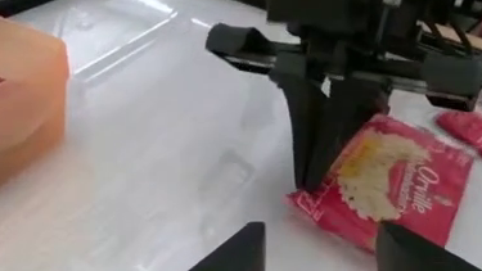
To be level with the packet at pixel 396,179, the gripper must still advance 7.8 inches.
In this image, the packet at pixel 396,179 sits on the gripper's right.
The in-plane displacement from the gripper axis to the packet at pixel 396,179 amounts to 2.9 inches to the right and 2.2 inches down.
